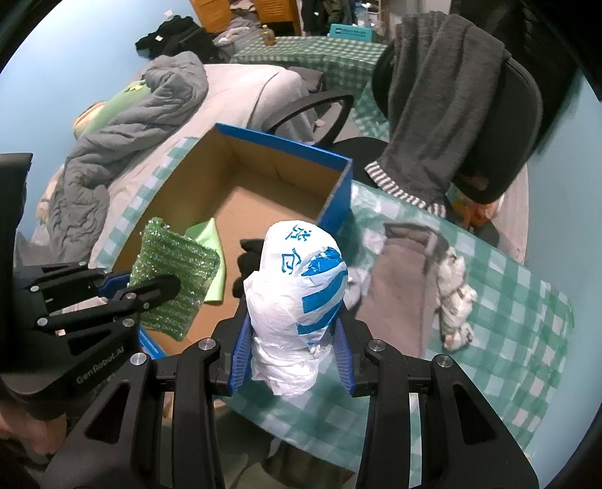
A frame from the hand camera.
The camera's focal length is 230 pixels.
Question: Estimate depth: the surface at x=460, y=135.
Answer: I'd estimate 376 millimetres.

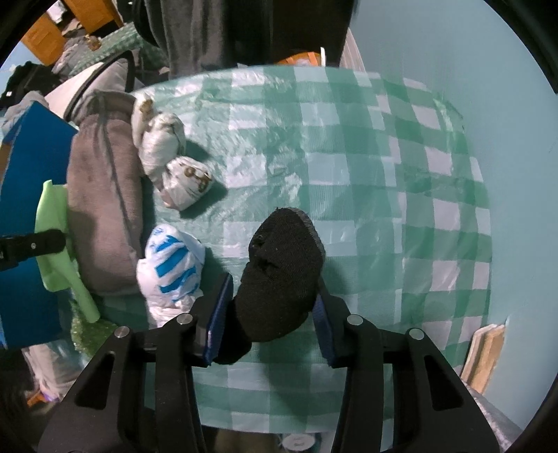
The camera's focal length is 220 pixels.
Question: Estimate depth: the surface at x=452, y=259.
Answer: I'd estimate 149 millimetres.

